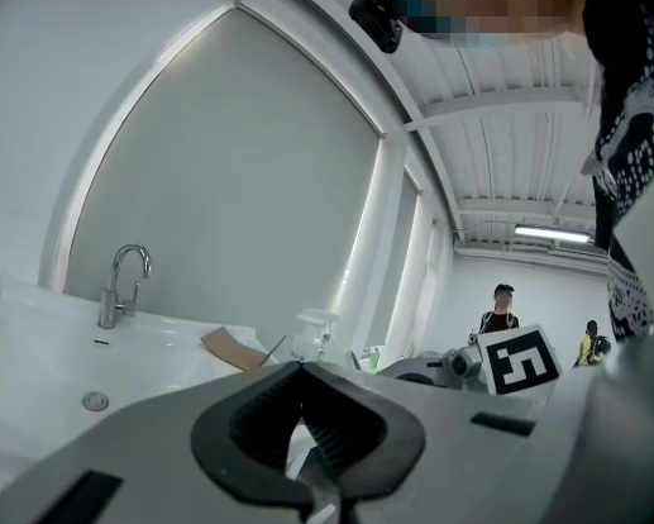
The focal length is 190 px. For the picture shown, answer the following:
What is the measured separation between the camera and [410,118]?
1.630 meters

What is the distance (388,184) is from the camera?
1.518 meters

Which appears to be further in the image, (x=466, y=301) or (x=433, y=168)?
(x=466, y=301)

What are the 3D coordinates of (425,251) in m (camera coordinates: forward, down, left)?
(2.388, -0.147, -1.288)

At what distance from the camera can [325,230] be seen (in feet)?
4.049

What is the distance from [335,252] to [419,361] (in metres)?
1.164

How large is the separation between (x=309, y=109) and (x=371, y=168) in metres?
0.741

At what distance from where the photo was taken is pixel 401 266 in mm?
2203

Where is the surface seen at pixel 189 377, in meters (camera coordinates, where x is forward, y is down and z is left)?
(0.364, 0.304, 0.352)

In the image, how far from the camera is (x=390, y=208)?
1537 millimetres

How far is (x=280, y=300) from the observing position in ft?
3.379

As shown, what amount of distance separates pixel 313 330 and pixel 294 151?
0.988 metres

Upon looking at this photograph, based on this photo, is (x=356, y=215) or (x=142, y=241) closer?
(x=142, y=241)

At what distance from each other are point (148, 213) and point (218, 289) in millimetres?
433

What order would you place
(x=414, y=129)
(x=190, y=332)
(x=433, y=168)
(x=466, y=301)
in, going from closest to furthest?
1. (x=190, y=332)
2. (x=414, y=129)
3. (x=433, y=168)
4. (x=466, y=301)

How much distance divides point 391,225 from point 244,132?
4.156 ft

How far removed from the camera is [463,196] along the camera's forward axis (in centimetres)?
275.0

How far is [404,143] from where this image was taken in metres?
1.649

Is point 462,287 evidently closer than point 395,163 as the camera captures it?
No

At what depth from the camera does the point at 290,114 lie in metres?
0.925

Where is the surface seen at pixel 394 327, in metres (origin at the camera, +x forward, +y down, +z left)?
(2.183, 0.772, -0.819)

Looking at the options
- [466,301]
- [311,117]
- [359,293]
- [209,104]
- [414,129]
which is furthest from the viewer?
[466,301]

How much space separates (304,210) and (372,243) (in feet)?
2.074
